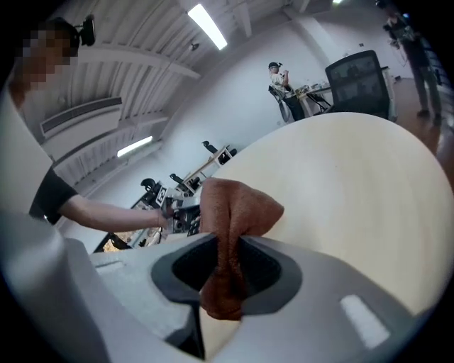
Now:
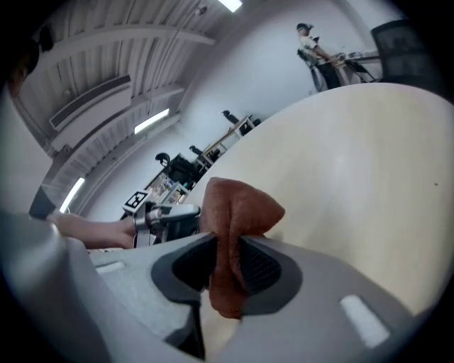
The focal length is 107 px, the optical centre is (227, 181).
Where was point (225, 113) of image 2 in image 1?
[205, 143]
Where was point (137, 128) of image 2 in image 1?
[120, 152]
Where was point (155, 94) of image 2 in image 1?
[141, 120]
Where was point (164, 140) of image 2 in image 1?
[145, 167]
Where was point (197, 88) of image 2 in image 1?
[180, 120]
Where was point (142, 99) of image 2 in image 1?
[128, 123]
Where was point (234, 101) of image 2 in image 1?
[212, 133]
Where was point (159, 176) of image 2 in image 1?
[137, 205]
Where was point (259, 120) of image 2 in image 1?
[235, 150]
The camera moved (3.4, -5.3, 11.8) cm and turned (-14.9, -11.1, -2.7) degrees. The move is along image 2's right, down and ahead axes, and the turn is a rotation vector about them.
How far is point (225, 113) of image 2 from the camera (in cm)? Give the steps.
Match in image 1: (205, 143)
Lens distortion: too large to triangulate
Depth by eye ~ 259.6 cm
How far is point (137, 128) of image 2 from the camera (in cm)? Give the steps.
Match in image 1: (120, 152)
Lens distortion: too large to triangulate
Depth by eye ~ 214.5 cm
